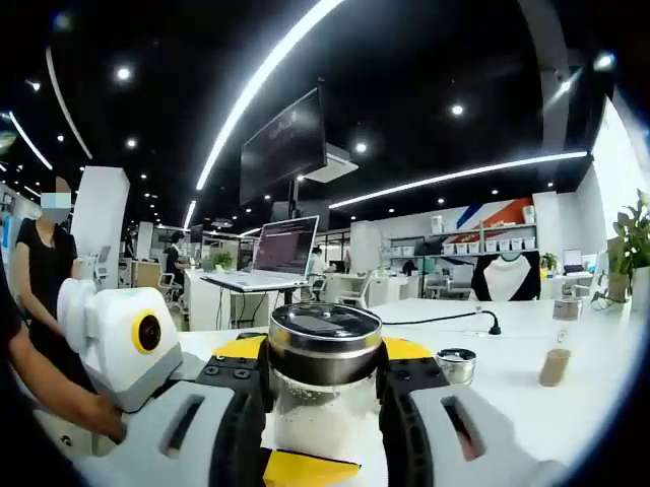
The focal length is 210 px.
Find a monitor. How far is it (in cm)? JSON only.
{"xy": [285, 240], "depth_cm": 85.0}
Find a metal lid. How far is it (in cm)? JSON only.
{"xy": [317, 330], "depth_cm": 8.9}
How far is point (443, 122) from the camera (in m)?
2.376
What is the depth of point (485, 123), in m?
2.078
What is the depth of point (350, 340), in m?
0.083
